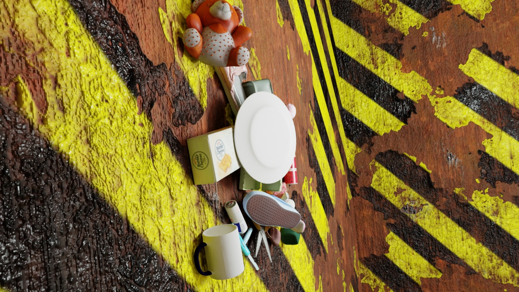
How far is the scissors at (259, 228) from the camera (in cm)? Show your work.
Edge pixels: (257, 190), (270, 262)
True size across the view ~ 21.3 cm
Size in pixels = sqrt((270 - 257)**2 + (262 - 190)**2) = 73 px
Focal length ~ 370 px
Depth = focal length * true size / size in pixels = 370 * 21.3 / 73 = 108.0 cm
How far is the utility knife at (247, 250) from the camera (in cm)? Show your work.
Edge pixels: (238, 235), (258, 270)
True size across the view ~ 10.4 cm
Size in pixels = sqrt((258 - 238)**2 + (270 - 235)**2) = 40 px
Depth = focal length * true size / size in pixels = 370 * 10.4 / 40 = 96.2 cm
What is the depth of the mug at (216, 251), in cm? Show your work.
Edge pixels: (221, 224), (221, 280)
True size across the view ~ 12.1 cm
Size in pixels = 280 - 224 = 56 px
Depth = focal length * true size / size in pixels = 370 * 12.1 / 56 = 79.9 cm
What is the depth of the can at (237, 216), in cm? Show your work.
Edge pixels: (228, 200), (244, 233)
True size across the view ~ 9.1 cm
Size in pixels = sqrt((244 - 228)**2 + (233 - 200)**2) = 37 px
Depth = focal length * true size / size in pixels = 370 * 9.1 / 37 = 91.0 cm
